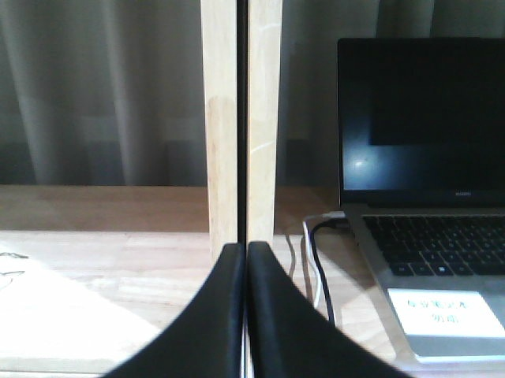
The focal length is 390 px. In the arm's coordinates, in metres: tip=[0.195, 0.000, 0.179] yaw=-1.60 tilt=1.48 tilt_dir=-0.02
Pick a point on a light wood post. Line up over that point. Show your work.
Light wood post: at (262, 118)
Going straight down, the gripper lands at: (243, 271)
Gap right in the picture ≈ 0.011 m
Gap up in the picture ≈ 0.085 m
Picture right, in the arm's axes = (cos(yaw), sin(yaw)) = (cos(-1.60), sin(-1.60)) = (-0.029, -1.000)
Picture up, in the arm's axes = (-sin(yaw), cos(yaw)) = (1.000, -0.029)
Move = gap right × picture right + gap up × picture up = 0.011 × (-0.029, -1.000) + 0.085 × (1.000, -0.029) = (0.085, -0.013) m
Goal = tip + move = (0.195, 0.000) + (0.085, -0.013) = (0.280, -0.013) m
Distance to move = √(0.085² + (-0.013)²) = 0.086 m
Already lined up (within 0.02 m)? 0.086 ≥ 0.02, so no
